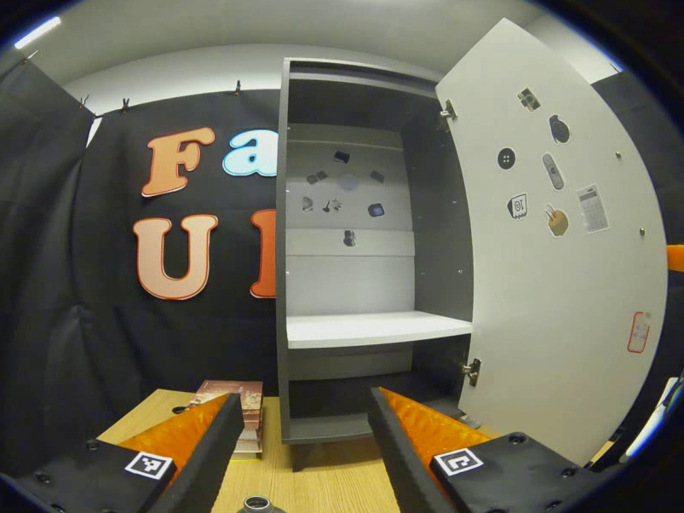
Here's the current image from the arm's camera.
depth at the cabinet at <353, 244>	0.701 meters
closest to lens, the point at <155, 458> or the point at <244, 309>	the point at <155, 458>
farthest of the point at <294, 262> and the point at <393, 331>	the point at <294, 262>
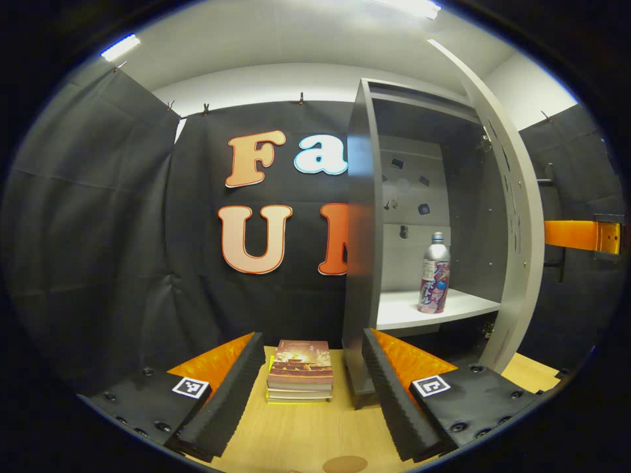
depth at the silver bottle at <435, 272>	0.387 meters
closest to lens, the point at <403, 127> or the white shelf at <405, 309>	the white shelf at <405, 309>
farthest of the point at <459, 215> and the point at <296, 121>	the point at <296, 121>
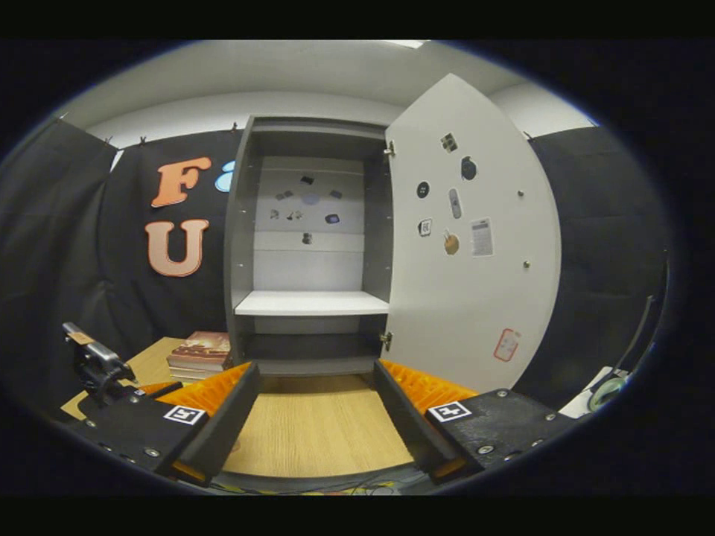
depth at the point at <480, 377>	0.253 meters
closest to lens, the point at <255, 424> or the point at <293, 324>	the point at <255, 424>
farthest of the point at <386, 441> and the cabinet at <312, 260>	the cabinet at <312, 260>
